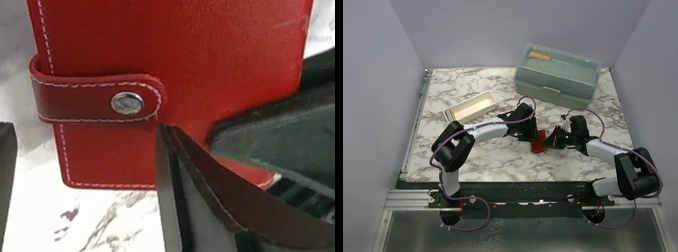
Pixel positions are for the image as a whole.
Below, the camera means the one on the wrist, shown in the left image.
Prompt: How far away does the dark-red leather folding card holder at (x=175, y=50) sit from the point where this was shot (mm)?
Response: 135 mm

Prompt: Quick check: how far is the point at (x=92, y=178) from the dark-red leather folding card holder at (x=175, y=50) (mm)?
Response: 65 mm

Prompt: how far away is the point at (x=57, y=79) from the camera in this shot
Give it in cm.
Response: 14 cm

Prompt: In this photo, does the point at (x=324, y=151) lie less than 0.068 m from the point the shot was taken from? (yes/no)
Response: No

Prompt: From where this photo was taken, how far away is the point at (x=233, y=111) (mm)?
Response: 157 mm

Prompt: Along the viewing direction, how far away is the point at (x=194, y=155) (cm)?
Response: 12 cm

